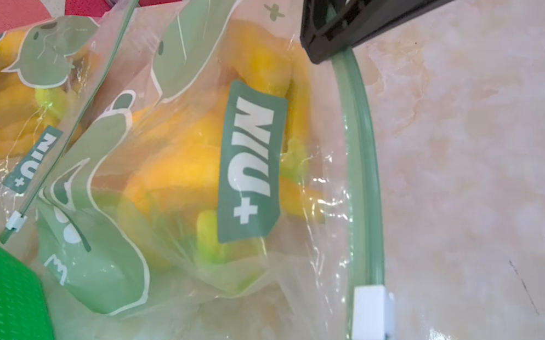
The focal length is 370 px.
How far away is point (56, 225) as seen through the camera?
0.790 feet

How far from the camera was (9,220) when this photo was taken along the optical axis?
325 mm

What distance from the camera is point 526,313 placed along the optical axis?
207mm

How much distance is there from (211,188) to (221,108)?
3.9cm

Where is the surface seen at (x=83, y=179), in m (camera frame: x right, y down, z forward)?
(-0.108, 0.005, 0.217)

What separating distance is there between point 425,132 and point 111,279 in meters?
0.24

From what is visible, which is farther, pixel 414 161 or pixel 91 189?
pixel 414 161

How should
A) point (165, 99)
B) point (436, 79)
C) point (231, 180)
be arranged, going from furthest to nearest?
point (436, 79)
point (165, 99)
point (231, 180)

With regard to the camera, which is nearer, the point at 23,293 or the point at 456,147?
the point at 456,147

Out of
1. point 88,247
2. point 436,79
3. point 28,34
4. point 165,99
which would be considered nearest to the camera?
point 165,99

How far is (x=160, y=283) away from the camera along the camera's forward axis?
0.24m

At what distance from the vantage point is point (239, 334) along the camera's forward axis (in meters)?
0.27

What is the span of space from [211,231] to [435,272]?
14.5cm

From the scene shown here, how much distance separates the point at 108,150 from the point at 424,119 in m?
0.23

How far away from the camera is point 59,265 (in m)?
0.25

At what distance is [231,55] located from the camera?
0.18 meters

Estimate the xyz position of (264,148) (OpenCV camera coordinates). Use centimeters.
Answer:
(-0.4, -1.0, 17.2)

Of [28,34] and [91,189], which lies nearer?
[91,189]

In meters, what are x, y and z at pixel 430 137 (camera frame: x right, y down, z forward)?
(0.122, -0.024, 0.279)

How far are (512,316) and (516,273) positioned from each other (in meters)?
0.02

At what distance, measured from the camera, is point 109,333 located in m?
0.32

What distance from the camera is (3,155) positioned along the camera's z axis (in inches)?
14.55

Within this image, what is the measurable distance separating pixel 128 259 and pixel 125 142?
0.223 ft
